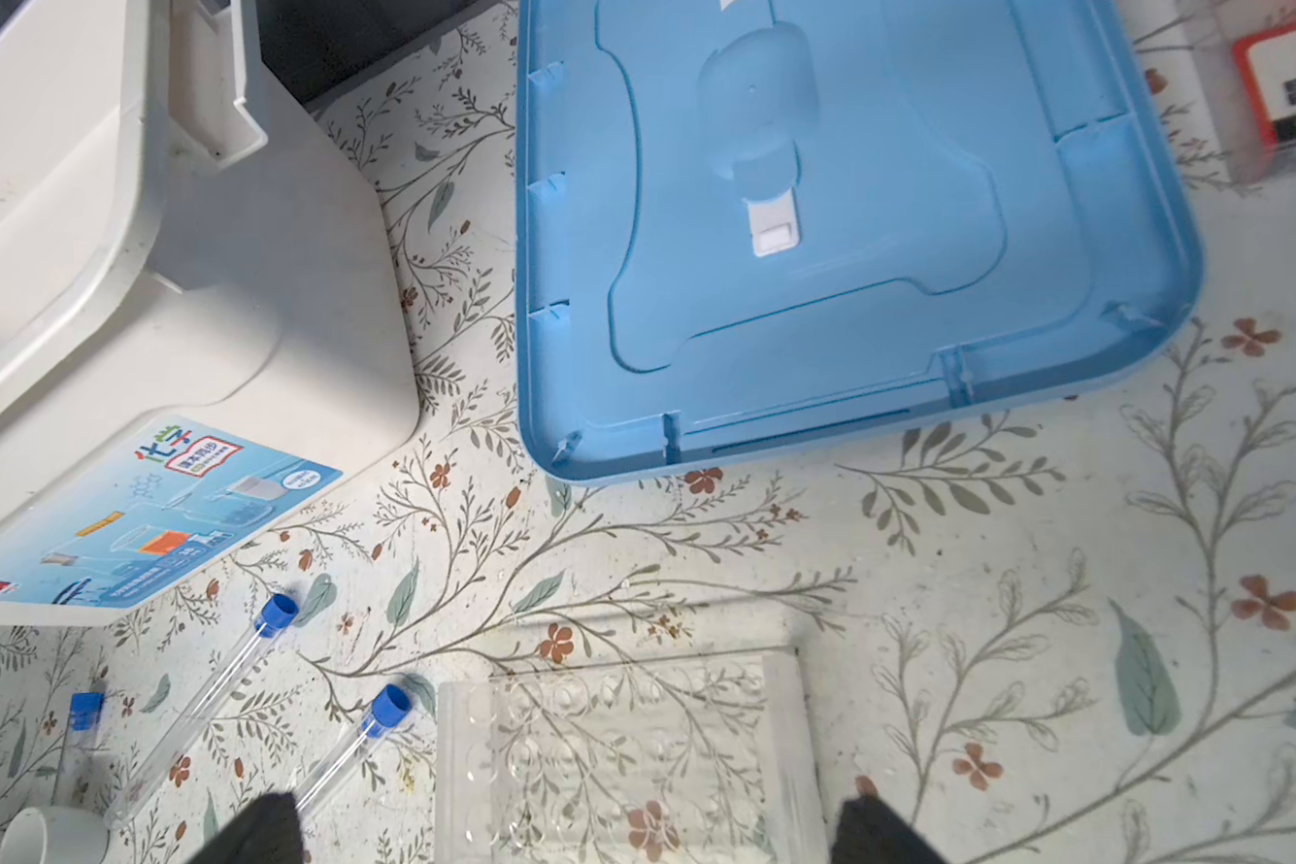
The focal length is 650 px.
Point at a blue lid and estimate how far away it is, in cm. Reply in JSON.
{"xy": [857, 213], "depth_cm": 26.4}
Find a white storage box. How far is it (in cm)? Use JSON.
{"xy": [87, 354], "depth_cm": 22.1}
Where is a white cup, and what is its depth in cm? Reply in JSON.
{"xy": [54, 844], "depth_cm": 34.5}
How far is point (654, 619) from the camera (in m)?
0.26
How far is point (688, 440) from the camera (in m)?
0.27
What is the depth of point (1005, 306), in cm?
22.8
